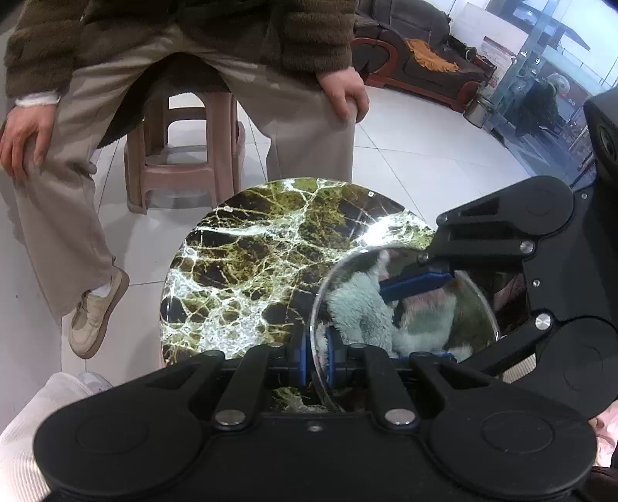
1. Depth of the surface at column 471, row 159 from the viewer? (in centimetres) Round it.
~159 centimetres
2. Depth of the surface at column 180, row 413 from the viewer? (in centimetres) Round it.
~6 centimetres
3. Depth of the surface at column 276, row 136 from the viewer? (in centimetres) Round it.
~53 centimetres
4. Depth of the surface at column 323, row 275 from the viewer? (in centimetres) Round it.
~23 centimetres
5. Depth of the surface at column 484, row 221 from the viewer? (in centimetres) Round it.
~14 centimetres
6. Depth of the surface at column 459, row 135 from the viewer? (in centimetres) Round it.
~177 centimetres
